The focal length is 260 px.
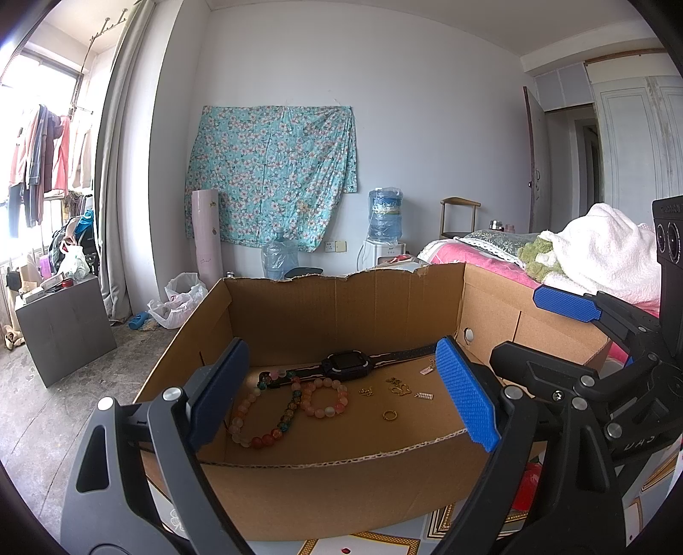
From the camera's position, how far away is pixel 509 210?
258.6 centimetres

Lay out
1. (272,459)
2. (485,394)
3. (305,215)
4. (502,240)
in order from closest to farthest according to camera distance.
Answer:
(485,394), (272,459), (502,240), (305,215)

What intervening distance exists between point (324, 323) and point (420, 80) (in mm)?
3143

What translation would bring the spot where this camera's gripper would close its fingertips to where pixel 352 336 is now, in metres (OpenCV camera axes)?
(0.019, 0.018, 0.164)

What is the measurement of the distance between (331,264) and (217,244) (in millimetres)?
1059

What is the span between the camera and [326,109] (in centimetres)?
212.9

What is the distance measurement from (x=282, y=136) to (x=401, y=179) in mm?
1231

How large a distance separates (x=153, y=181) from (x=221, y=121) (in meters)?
1.08

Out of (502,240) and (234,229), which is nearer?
(502,240)

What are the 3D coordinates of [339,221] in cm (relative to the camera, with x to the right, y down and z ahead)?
(3.1, -63.4, 236.4)

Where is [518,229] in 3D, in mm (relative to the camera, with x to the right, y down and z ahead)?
(2328, -774, 2667)

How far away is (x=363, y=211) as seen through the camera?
93.97 inches

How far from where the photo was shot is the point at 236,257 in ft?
7.35

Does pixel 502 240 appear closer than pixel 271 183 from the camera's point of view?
Yes

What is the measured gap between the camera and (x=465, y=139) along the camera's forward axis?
7.581 feet

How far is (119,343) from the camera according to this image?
1201 millimetres

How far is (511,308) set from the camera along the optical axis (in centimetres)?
21.9

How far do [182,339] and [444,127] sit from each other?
307.3 cm

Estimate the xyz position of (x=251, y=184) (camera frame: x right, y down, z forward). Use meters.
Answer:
(-0.766, -0.954, 2.123)

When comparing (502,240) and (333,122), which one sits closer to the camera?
(502,240)

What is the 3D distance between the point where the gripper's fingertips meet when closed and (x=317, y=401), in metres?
0.12

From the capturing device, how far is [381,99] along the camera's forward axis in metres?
2.15

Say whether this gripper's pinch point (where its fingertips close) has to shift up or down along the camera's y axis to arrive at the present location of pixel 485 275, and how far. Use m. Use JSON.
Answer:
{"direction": "up", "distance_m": 0.052}

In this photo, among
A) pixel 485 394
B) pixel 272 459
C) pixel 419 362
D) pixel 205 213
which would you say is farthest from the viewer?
pixel 205 213

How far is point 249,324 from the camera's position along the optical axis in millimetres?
269

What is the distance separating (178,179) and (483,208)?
3151 mm

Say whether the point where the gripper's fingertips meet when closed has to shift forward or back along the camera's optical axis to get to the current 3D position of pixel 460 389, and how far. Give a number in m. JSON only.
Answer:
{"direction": "back", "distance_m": 0.047}
